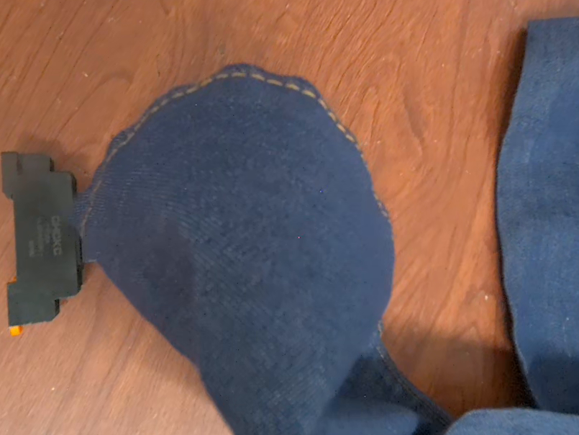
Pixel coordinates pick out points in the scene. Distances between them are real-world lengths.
Give me the direct distance from the point at (45, 400) to the point at (49, 312). -> 46 millimeters.
Give me the direct distance from the point at (484, 19) to the point at (64, 276). -> 292 millimeters.
Give me the direct distance from the point at (436, 387) to the point at (149, 14). -> 256 millimeters.
Distance of the point at (64, 276) from the lens? -> 217 millimeters.
Depth to the point at (484, 19), please. -> 317 millimeters.
How far is the point at (45, 400) from where the picture was taken? -> 233 millimeters.
What's the additional depth of the point at (436, 387) compared with the point at (49, 312)? -> 78 millimeters.
